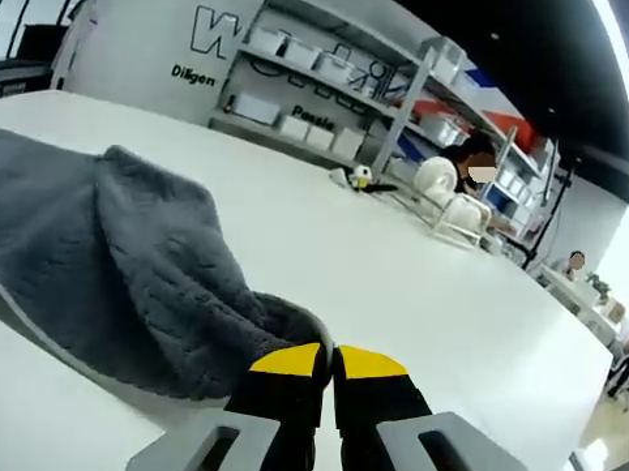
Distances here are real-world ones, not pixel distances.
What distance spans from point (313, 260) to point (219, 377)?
26.9cm

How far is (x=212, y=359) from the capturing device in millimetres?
143

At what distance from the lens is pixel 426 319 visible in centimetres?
37.1

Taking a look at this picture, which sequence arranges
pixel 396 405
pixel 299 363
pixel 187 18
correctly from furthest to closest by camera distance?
1. pixel 187 18
2. pixel 299 363
3. pixel 396 405

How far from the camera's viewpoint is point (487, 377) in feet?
0.926

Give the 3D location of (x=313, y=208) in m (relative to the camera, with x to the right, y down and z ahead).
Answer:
(-0.001, -0.060, 0.607)

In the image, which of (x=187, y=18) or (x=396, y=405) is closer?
(x=396, y=405)

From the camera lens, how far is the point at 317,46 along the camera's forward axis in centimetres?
224.3

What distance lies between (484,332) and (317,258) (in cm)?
32.4

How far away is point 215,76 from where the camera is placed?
85.42 inches

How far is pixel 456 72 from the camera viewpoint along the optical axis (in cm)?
213.2

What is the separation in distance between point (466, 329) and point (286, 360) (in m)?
0.403

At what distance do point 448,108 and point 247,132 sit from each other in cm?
240.7

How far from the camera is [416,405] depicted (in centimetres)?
6.6

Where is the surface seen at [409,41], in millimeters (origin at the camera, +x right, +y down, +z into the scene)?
(1043, -2152, 2378)

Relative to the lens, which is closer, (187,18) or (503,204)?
(187,18)

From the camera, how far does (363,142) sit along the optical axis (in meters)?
2.565

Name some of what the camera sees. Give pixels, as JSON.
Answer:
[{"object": "towel", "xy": [111, 266]}]
